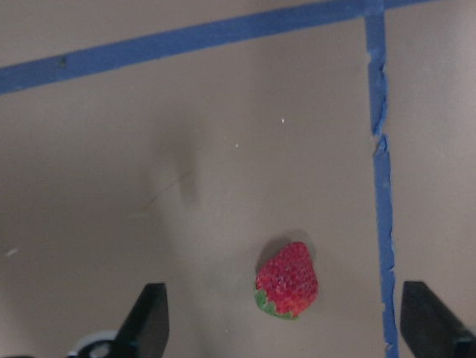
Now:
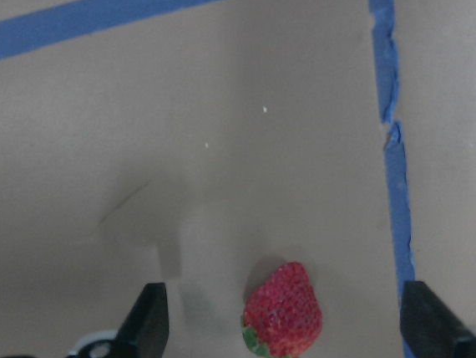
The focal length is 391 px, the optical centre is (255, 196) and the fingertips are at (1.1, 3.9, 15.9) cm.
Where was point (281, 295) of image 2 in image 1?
[287, 265]
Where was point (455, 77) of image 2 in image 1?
[431, 102]
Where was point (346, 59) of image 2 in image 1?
[346, 85]
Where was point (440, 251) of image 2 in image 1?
[416, 241]
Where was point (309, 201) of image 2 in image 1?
[312, 193]
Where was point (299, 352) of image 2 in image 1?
[298, 311]
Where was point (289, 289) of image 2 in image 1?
[293, 261]
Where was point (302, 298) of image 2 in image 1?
[303, 269]
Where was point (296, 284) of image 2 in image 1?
[299, 258]
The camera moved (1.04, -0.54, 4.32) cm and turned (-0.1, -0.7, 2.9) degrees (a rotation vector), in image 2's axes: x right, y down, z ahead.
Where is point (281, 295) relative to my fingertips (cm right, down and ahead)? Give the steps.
In image 1: (287, 265)
Lens distortion: small
With the camera's turn undone = (287, 265) rotated by (0.1, 0.7, -2.9) degrees = (295, 263)
Disparity in y = 263 − 295 = -32 px
Pixels from centre = 263 − 196 = 67 px
Depth = (focal length × move down − pixels from centre × move ahead) / disparity = (391 × (-0.54) − 67 × 4.32) / (-32) = (-211.14 − 289.44) / (-32) = -500.58 / (-32) = 15.6 cm
Right of the camera = (x − centre x) × depth / focal length = (281 − 255) × 15.6 / 391 = 1.0 cm
Down from the camera = (y − centre y) × depth / focal length = (295 − 196) × 15.6 / 391 = 3.9 cm
From the fingertips = (right, down, depth) − fingertips = (1.0, 3.9, 15.6) − (1.1, 3.9, 15.9) = (-0.1, 0.0, -0.3) cm
Would the fingertips close on that exact spot? yes
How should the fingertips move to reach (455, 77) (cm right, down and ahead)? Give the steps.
In image 1: (431, 102)
Lens distortion: small
With the camera's turn undone = (431, 102) rotated by (0.1, 0.7, -2.9) degrees = (432, 92)
Disparity in x = 432 − 455 = -23 px
Pixels from centre = 432 − 255 = 177 px
Depth = (focal length × move right − pixels from centre × move ahead) / disparity = (391 × 1.04 − 177 × 4.32) / (-23) = (406.64 − 764.64) / (-23) = -358 / (-23) = 15.6 cm
Right of the camera = (x − centre x) × depth / focal length = (455 − 255) × 15.6 / 391 = 8.0 cm
Down from the camera = (y − centre y) × depth / focal length = (77 − 196) × 15.6 / 391 = -4.7 cm
From the fingertips = (right, down, depth) − fingertips = (8.0, -4.7, 15.6) − (1.1, 3.9, 15.9) = (6.9, -8.6, -0.3) cm
Would the fingertips close on that exact spot? no
